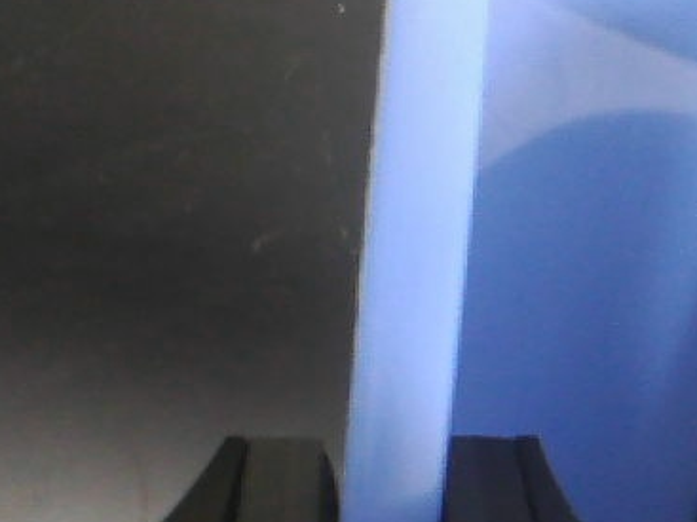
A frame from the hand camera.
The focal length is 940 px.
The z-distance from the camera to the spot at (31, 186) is 318 mm.
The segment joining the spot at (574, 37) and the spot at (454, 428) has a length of 90 mm.
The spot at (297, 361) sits 364 mm from the camera.
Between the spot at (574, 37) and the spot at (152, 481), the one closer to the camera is the spot at (574, 37).
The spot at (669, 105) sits 189 mm from the camera.
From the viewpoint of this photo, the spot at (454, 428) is 178 mm away.
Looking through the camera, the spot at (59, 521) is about 312 mm away.
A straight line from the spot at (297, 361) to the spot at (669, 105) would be 207 mm long.
